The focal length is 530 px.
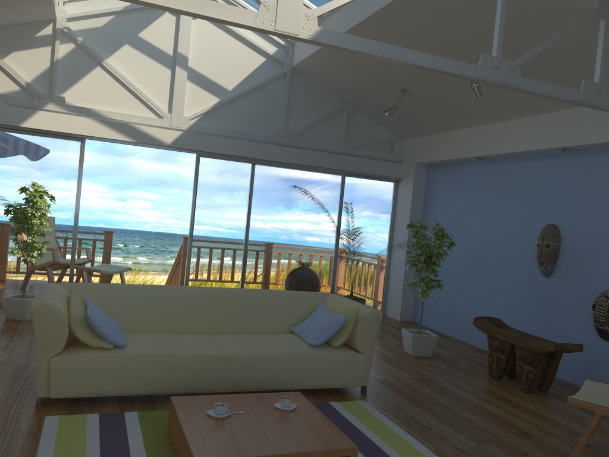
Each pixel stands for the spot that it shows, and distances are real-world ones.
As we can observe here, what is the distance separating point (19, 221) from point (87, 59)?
2066mm

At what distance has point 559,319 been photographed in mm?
5099

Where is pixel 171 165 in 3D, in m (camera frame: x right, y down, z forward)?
(-3.23, -1.54, 12.82)

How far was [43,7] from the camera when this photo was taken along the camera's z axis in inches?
215

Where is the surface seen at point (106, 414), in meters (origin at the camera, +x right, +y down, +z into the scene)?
(-1.19, 1.12, 3.17)

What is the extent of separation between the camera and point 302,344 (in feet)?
12.9

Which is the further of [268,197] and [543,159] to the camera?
[268,197]

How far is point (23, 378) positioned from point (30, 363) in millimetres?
373

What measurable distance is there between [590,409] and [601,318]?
72.6 inches

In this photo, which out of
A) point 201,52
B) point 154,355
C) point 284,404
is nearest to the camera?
point 284,404

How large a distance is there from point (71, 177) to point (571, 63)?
5224 millimetres

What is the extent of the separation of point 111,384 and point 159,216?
9861mm

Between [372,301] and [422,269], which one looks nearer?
[422,269]

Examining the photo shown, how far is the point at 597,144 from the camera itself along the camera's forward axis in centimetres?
469

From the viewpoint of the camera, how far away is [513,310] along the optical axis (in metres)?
5.66

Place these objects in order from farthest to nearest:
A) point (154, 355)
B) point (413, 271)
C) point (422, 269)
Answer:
1. point (413, 271)
2. point (422, 269)
3. point (154, 355)

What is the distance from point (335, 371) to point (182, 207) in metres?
9.75

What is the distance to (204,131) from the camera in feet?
21.4

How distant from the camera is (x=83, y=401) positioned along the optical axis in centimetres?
338

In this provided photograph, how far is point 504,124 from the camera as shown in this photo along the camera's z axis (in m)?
5.73

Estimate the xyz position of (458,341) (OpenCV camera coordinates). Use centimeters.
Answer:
(185, 136, 634)

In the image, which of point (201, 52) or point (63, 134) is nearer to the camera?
point (63, 134)

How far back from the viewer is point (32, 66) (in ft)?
19.2
